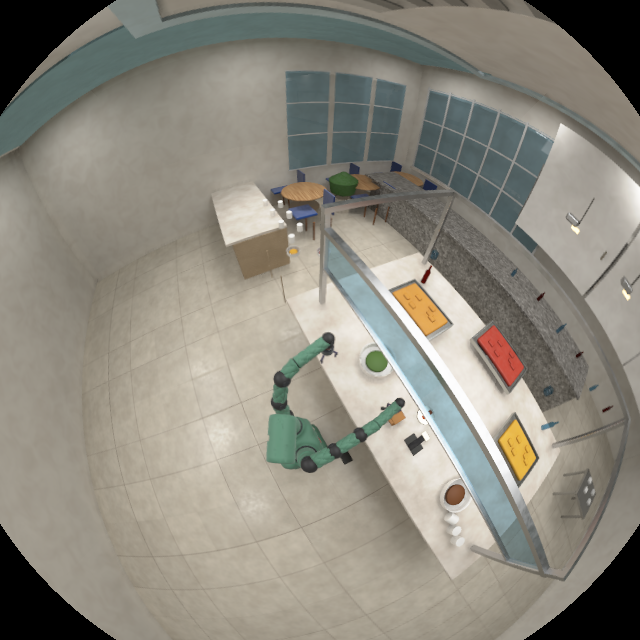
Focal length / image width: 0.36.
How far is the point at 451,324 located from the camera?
7.310ft

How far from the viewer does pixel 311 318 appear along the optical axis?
94.47 inches

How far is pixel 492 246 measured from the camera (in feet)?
11.08

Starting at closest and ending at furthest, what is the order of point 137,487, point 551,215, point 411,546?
1. point 411,546
2. point 137,487
3. point 551,215

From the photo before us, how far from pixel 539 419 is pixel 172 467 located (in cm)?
474.5

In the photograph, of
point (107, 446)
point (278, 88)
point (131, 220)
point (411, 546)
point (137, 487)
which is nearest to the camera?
point (411, 546)

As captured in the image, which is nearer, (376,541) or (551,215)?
(376,541)

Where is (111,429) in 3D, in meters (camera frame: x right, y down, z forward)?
(-3.348, 1.758, 2.270)

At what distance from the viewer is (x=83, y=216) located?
105.77 inches

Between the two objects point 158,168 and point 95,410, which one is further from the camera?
point 158,168

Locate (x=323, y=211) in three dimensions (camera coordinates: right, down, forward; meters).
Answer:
(0.025, -0.781, 1.520)

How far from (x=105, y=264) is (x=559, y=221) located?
987.0cm

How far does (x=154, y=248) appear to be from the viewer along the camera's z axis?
4.48 meters

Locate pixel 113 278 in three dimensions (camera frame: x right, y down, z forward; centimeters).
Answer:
(-521.2, -104.7, 403.7)

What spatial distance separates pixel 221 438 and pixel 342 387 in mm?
1790

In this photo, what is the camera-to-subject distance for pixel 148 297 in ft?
12.13

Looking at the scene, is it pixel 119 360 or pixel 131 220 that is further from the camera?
pixel 131 220

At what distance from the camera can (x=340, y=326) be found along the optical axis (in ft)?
7.72

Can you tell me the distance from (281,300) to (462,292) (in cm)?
338.5

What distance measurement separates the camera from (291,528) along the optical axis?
1.89 m

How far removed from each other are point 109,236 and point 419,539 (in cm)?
797.2

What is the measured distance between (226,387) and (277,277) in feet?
6.79

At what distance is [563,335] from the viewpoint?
2.31 metres
